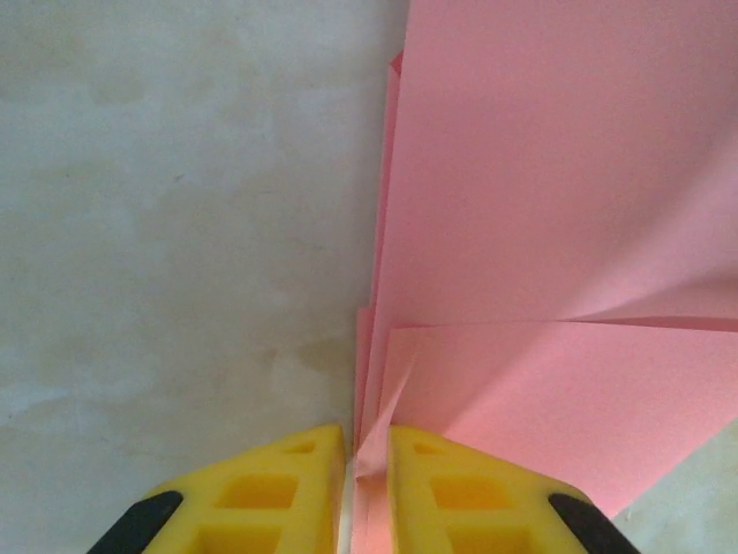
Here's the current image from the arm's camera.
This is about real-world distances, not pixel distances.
The distance of pixel (686, 529) from pixel (51, 88) is about 16.6 cm.
In camera coordinates, pixel (181, 36) has a depth of 7.9 cm.
The estimated depth of pixel (95, 19) from the camera is 7.6 cm.
The distance of pixel (364, 82) from pixel (580, 29) is about 4.2 cm.
Of pixel (686, 529) and pixel (51, 88), the more remote from the camera is pixel (686, 529).
From the look of it, pixel (486, 233) is 8.8 cm from the camera.
From where the picture was taken, pixel (580, 29) is about 8.4 cm away.
